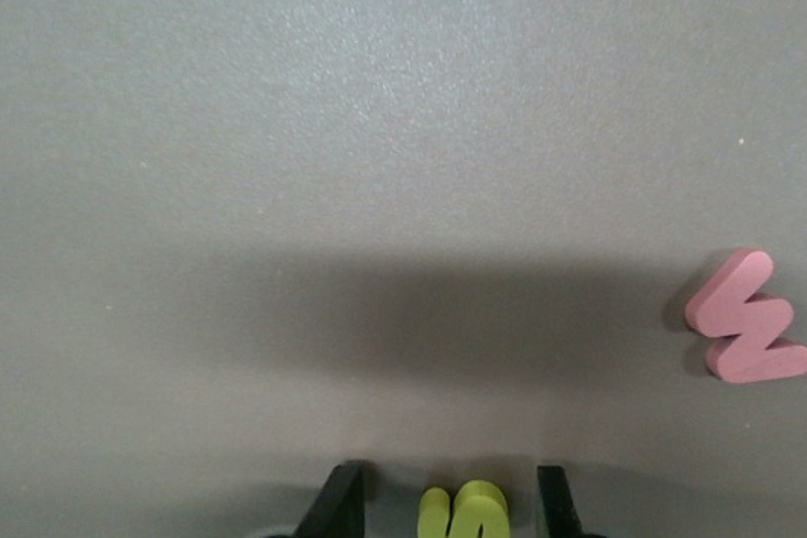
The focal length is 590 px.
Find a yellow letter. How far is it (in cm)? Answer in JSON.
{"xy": [482, 503], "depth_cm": 15.3}
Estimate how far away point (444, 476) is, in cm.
15.9
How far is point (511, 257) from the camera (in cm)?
15.1
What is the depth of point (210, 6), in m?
0.138
